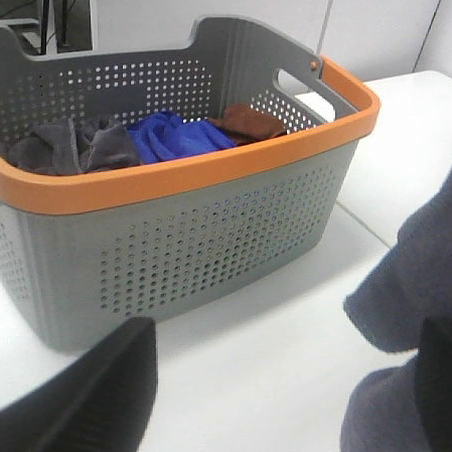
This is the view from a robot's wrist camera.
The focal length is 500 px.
does the perforated basket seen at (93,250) fall within 50 centimetres of gripper tips
Answer:
yes
